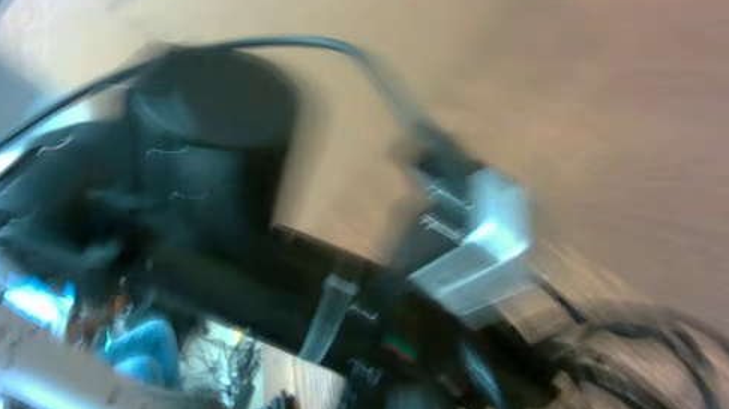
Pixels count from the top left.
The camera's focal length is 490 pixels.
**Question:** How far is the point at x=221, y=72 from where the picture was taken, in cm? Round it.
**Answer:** 17 centimetres.

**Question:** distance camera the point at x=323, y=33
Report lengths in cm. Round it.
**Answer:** 89 centimetres.

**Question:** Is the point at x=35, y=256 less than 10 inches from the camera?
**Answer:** Yep.

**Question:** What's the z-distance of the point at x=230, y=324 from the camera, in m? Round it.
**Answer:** 0.21 metres.

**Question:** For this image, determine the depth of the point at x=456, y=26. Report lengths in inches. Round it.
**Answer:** 37 inches.

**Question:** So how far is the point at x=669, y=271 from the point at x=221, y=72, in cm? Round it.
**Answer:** 37 centimetres.

